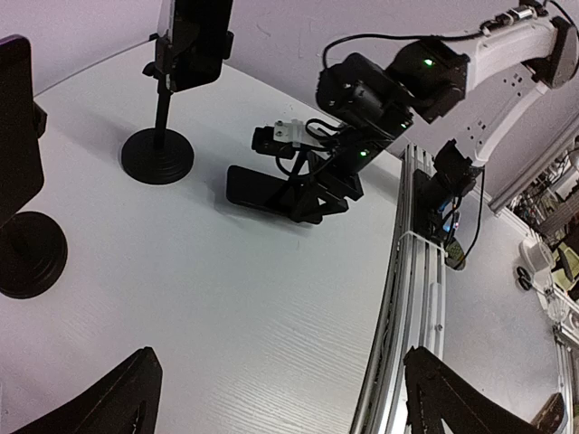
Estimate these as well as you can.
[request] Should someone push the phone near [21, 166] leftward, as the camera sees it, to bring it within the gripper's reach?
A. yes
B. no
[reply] B. no
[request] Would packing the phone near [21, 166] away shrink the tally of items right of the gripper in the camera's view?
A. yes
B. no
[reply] B. no
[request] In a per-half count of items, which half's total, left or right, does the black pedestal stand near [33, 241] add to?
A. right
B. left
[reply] B. left
